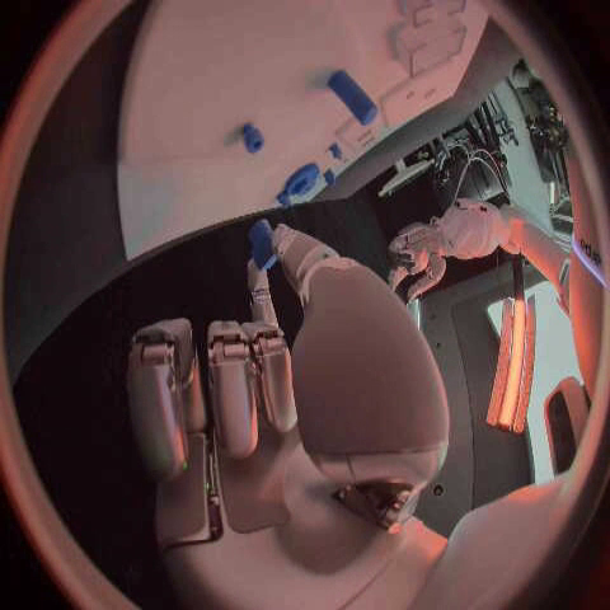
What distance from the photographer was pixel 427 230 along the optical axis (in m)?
0.294

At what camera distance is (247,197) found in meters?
0.209

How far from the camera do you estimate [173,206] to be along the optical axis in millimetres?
122

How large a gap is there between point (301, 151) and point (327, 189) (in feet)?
0.880

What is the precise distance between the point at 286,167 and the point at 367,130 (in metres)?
0.131

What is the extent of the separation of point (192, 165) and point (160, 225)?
0.066 m

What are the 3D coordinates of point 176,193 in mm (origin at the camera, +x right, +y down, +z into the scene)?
(-106, -75, 112)

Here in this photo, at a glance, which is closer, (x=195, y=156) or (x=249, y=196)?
(x=195, y=156)

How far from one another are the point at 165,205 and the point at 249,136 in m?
0.089

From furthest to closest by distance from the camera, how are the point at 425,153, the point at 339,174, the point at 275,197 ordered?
the point at 425,153
the point at 339,174
the point at 275,197

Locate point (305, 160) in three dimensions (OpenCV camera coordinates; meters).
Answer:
(0.007, -0.164, 0.213)

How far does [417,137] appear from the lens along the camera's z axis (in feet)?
1.093

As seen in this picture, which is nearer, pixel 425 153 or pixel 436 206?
pixel 425 153

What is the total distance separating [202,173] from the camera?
0.380 feet

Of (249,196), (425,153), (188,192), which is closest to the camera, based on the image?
(188,192)

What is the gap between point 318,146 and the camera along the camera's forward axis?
0.631ft

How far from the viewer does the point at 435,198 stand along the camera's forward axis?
166.0 cm

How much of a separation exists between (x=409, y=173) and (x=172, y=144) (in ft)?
5.900

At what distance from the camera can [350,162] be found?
307 millimetres

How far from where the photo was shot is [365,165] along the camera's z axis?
0.391 meters

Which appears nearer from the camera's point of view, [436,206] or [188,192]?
[188,192]

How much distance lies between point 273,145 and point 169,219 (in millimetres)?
118

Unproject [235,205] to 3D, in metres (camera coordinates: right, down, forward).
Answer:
(-0.087, -0.107, 0.207)
